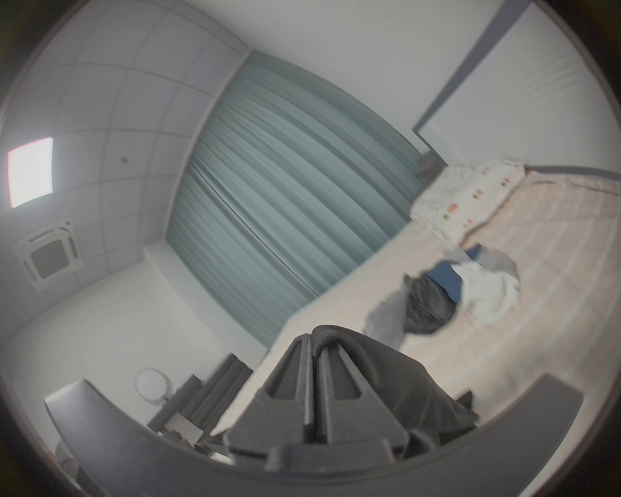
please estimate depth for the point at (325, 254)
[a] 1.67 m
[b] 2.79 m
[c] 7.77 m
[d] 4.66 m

[a]

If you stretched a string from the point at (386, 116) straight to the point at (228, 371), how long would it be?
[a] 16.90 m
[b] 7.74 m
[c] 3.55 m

[c]

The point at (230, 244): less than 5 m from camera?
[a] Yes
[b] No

[a]

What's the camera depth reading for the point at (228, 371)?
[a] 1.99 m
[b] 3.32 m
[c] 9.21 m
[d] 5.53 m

[a]

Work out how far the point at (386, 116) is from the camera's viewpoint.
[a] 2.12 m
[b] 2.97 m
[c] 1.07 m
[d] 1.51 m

[c]

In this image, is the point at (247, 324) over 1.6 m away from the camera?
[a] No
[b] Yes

[b]

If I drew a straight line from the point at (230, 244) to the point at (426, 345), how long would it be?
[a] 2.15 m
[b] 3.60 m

[a]

